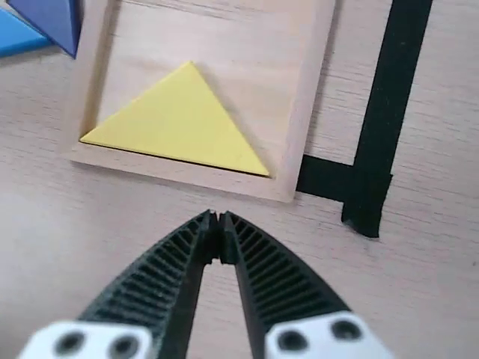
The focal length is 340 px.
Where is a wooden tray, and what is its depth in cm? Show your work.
Pixel: (257, 50)
Edges: (77, 56), (313, 101)
Size in pixels = sqrt((313 - 77)**2 + (101 - 56)**2) = 240 px
Real size ~ 11.9 cm
Distance = focal length * real size / size in pixels = 340 * 11.9 / 240 = 16.9 cm
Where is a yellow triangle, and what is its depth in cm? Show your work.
Pixel: (178, 121)
Edges: (174, 159), (192, 62)
Size in pixels = sqrt((192 - 174)**2 + (159 - 62)**2) = 99 px
Real size ~ 4.7 cm
Distance = focal length * real size / size in pixels = 340 * 4.7 / 99 = 16.1 cm
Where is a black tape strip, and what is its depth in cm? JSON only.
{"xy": [360, 185], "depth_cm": 17.1}
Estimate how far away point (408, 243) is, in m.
0.170
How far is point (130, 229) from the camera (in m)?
0.179
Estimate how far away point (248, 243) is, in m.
0.110
